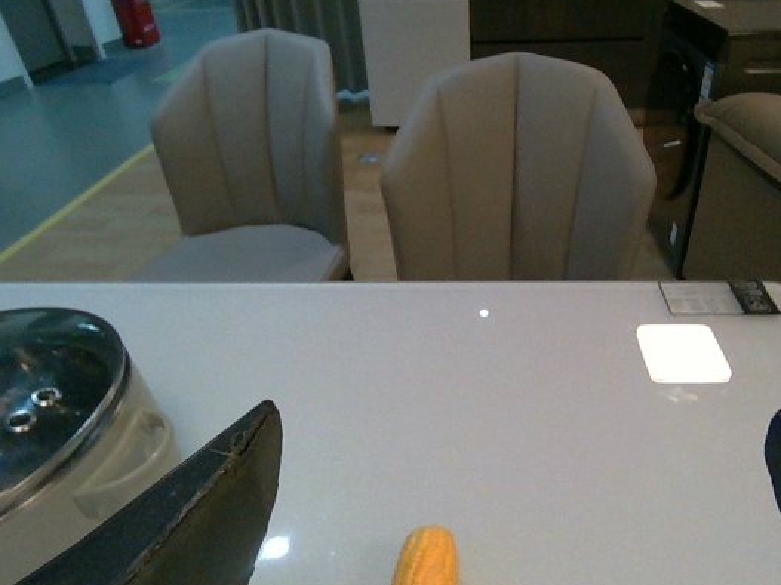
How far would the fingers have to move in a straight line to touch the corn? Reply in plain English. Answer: The corn is 32.1 cm away.
